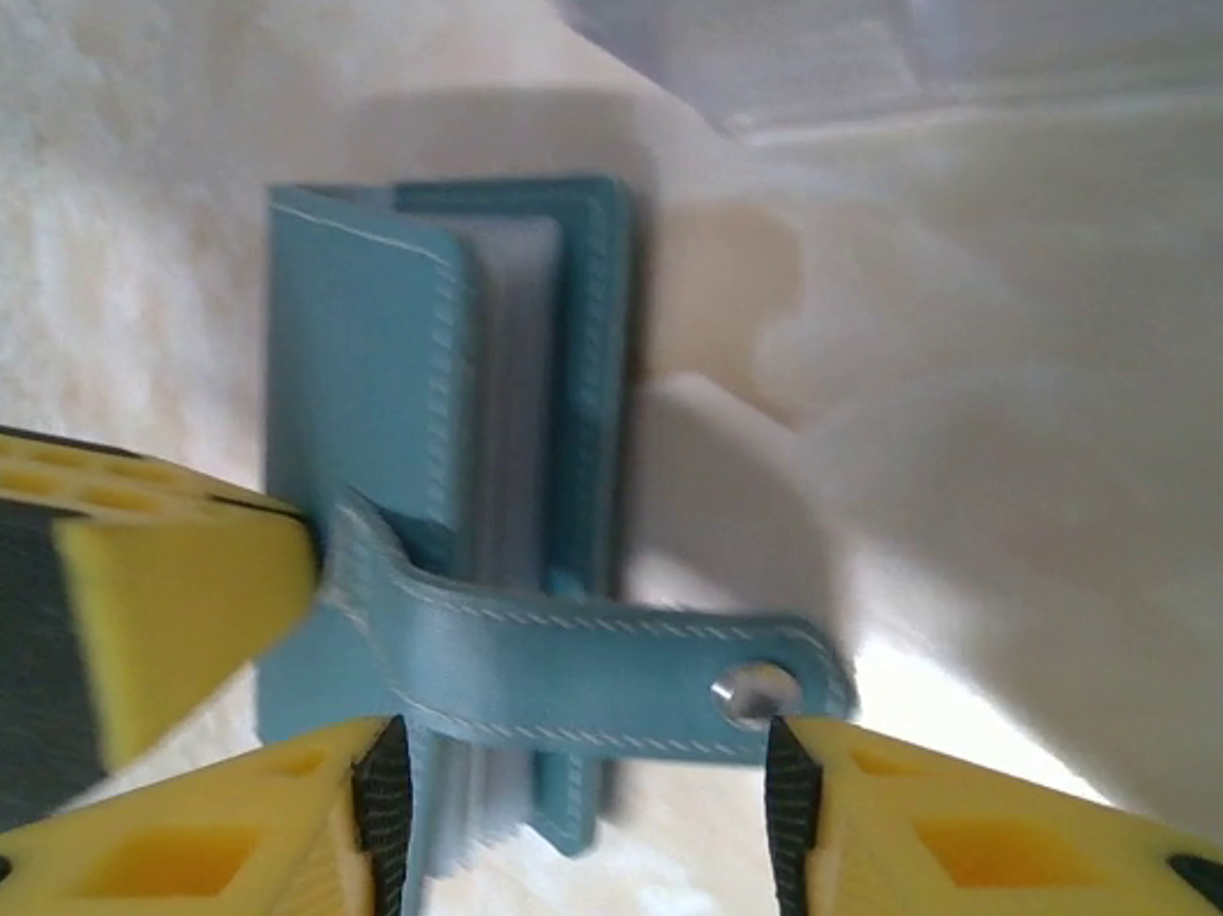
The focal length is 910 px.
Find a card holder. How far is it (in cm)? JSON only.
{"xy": [566, 674], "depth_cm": 10.8}
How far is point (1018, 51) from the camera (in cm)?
9.2
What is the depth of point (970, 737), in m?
0.104
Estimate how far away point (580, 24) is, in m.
0.131
